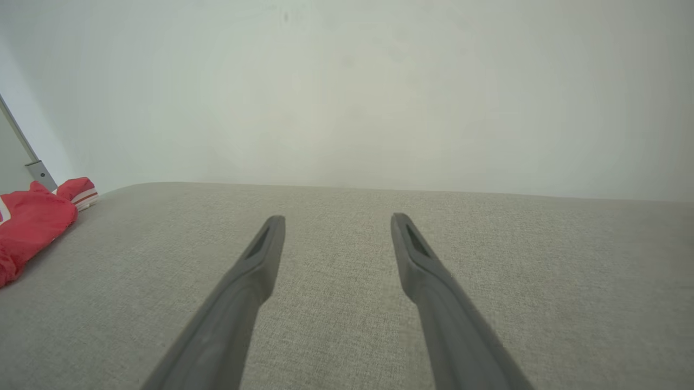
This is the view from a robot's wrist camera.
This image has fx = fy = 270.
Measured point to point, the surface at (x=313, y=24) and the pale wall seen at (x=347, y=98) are 13 cm apart.
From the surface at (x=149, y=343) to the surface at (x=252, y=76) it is 50 cm.
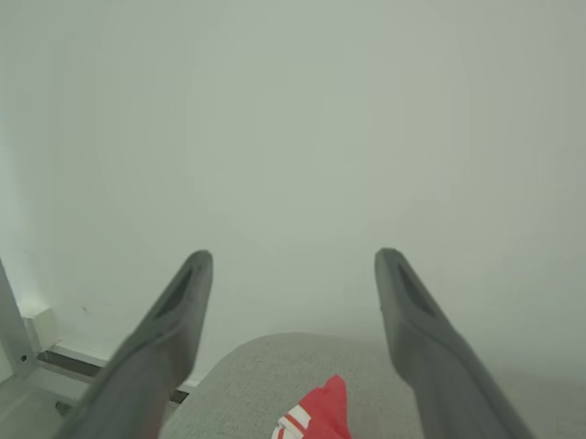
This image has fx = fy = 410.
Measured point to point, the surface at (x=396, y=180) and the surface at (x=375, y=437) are 31 cm apart.
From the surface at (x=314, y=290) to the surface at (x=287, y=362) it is 19 cm.
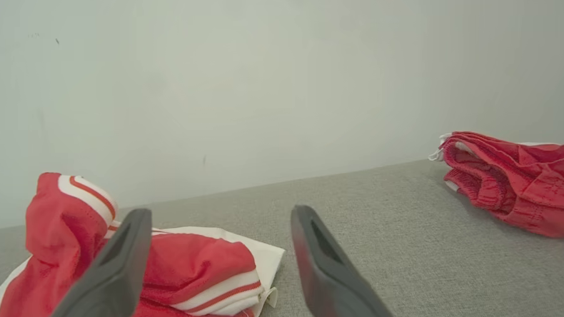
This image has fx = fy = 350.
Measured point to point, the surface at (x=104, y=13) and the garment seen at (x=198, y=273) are 51 cm apart.
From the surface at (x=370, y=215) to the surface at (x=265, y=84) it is 32 cm.
